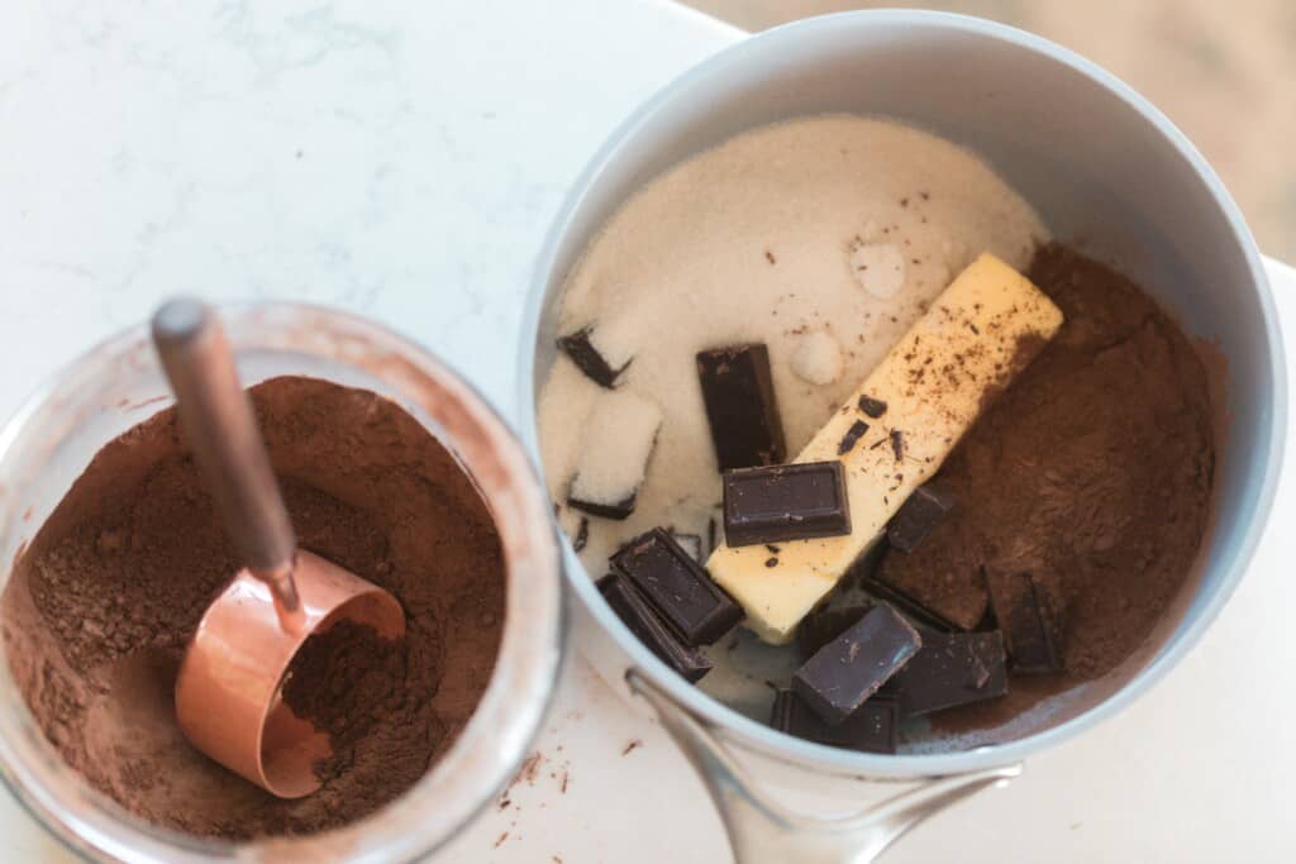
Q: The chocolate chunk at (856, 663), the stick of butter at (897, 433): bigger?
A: The stick of butter.
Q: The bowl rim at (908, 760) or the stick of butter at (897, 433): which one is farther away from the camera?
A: The stick of butter.
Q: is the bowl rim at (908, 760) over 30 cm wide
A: No.
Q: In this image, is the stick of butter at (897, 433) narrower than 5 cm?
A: Yes.
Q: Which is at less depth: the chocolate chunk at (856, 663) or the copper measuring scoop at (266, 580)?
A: The copper measuring scoop.
